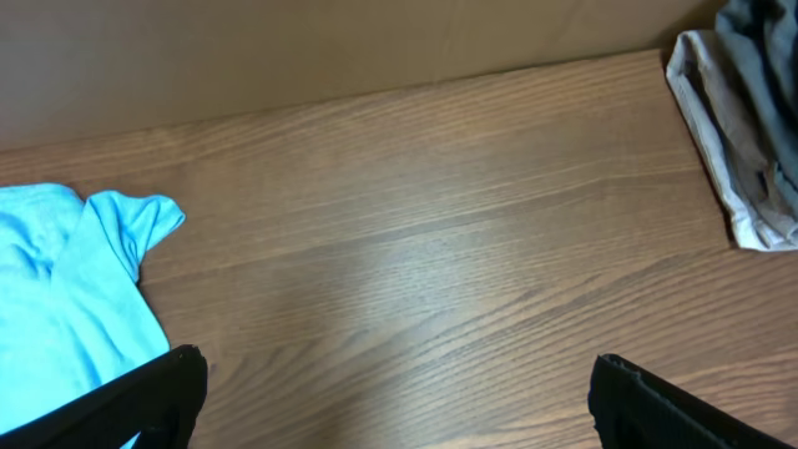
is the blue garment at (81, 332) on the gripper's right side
No.
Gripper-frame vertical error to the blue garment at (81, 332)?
17.3 cm down.
